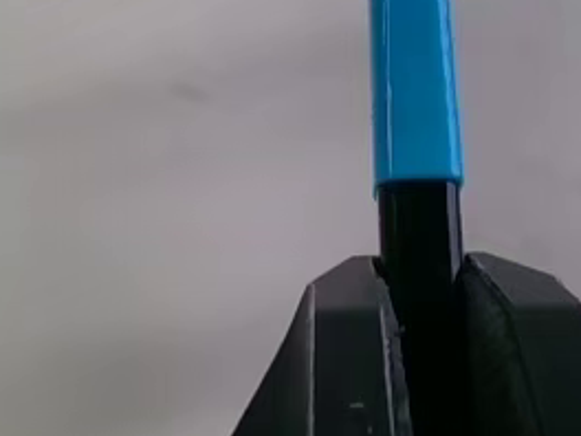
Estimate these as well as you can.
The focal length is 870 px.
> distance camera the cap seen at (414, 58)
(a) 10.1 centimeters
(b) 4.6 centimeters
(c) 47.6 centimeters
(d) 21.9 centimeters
(a)
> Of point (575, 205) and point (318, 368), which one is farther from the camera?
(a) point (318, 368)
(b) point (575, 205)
(b)
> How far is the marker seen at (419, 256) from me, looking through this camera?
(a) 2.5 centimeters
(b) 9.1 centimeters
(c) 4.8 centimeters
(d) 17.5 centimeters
(b)
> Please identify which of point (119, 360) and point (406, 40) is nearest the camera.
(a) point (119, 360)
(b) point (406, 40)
(b)
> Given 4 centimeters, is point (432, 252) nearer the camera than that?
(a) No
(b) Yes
(a)
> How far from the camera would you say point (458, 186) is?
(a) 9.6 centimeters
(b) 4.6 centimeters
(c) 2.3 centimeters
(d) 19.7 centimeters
(a)
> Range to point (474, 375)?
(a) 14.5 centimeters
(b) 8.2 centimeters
(b)
